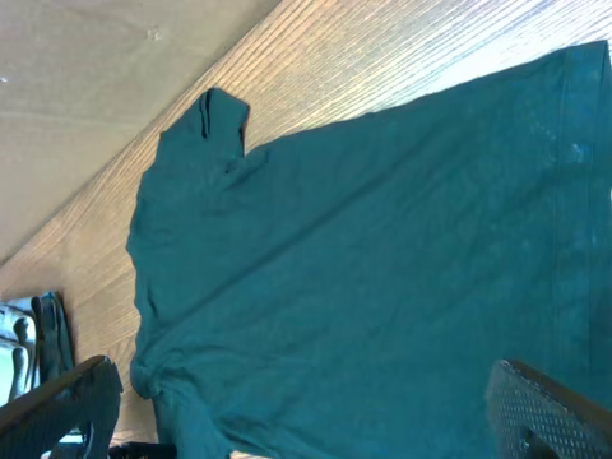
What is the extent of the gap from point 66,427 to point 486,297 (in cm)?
33.3

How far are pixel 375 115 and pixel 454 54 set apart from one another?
0.085 m

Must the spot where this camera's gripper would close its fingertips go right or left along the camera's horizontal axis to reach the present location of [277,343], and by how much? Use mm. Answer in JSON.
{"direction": "left", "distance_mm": 31}

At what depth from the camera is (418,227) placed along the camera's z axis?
37.4 cm

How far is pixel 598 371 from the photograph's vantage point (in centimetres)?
30.3

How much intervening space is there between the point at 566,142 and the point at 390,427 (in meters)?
0.291

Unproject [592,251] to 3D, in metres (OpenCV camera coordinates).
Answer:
(0.212, 0.017, 0.305)

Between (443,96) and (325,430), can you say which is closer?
(443,96)

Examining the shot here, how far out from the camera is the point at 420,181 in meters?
0.372

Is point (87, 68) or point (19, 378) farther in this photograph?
point (19, 378)

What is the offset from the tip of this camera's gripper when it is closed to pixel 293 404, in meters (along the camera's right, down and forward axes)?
(-0.012, 0.157, 0.357)

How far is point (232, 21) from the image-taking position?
45.2cm

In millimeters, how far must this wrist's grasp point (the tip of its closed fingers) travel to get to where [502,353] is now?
301

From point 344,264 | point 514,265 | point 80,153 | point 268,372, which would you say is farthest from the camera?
point 80,153

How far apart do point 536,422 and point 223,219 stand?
1.474 feet

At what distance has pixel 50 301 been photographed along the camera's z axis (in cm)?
68.3

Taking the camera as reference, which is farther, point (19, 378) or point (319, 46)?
point (19, 378)

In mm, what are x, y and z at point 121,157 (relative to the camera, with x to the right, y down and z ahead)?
(-273, -107, 608)

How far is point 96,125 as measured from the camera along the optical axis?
0.519 m

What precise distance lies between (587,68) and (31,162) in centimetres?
61.2

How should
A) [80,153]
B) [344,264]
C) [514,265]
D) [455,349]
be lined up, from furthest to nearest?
[80,153], [344,264], [455,349], [514,265]

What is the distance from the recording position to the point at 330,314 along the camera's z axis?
42.5 cm

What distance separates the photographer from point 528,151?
325 millimetres

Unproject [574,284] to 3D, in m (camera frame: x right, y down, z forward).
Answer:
(0.202, 0.042, 0.312)

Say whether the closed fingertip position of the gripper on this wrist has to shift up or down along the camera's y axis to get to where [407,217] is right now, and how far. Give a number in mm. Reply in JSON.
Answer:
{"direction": "up", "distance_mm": 46}

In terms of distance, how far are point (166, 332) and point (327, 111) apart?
1.192 ft

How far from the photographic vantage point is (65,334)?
0.689 metres
